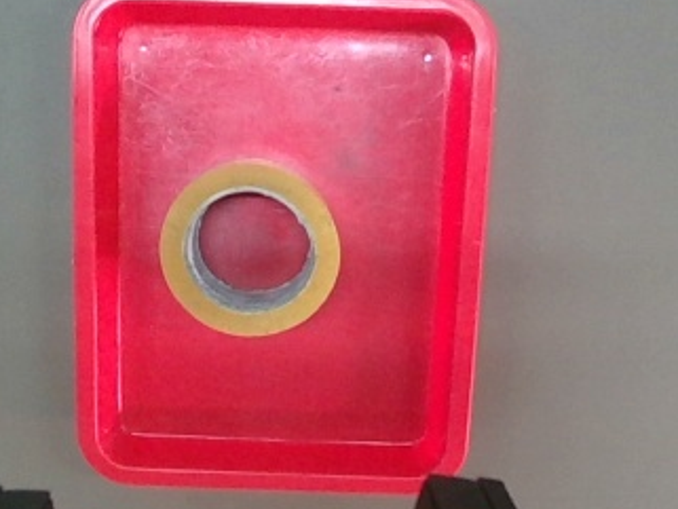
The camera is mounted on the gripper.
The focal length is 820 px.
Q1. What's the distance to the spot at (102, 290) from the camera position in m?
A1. I'd say 0.541 m.

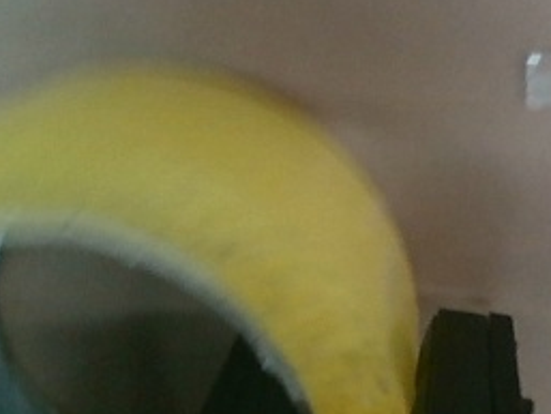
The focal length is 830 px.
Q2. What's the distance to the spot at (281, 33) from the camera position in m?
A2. I'd say 0.167 m.

